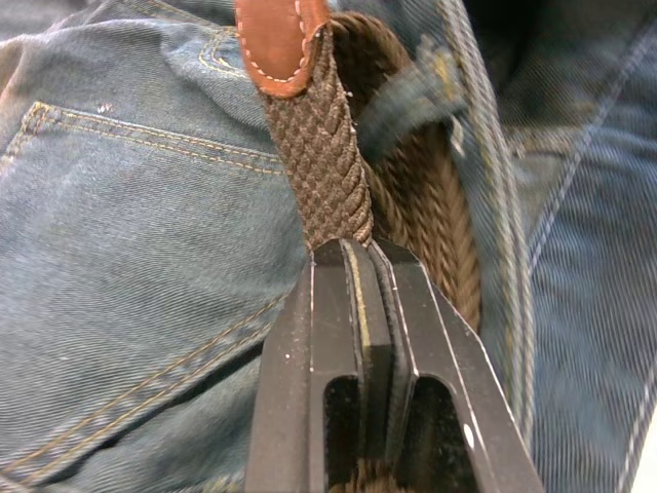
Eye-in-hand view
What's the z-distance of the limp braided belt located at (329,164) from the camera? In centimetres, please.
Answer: 9.5 centimetres
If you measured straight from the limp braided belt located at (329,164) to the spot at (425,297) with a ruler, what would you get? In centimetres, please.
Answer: 4.2 centimetres
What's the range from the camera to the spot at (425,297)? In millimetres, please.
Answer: 68 millimetres
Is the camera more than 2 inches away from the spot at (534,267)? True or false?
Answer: true
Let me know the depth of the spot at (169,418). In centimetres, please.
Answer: 12.8 centimetres
